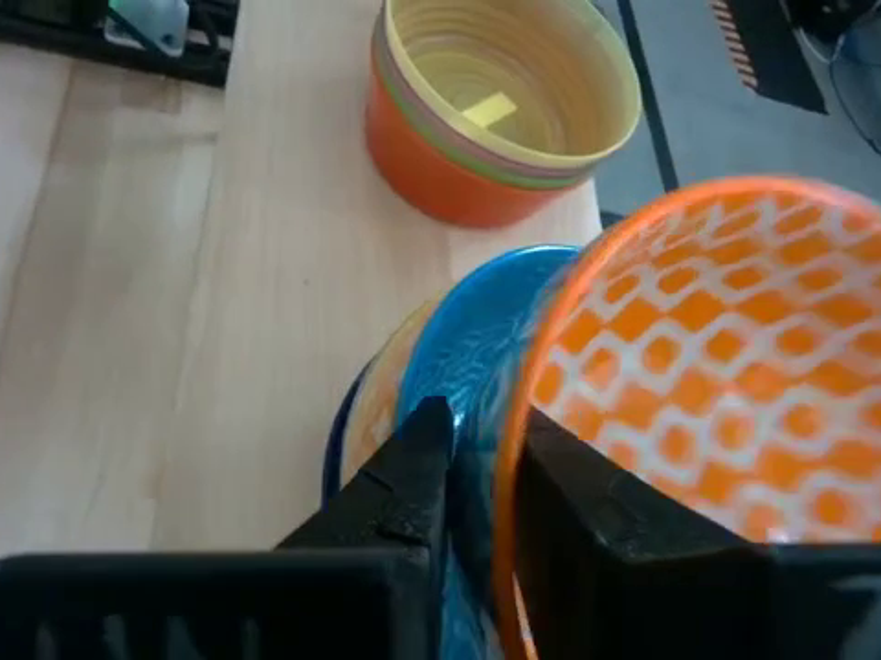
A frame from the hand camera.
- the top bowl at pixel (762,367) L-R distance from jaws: right by 2.8 inches
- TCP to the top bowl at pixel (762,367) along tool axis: 1.5 inches
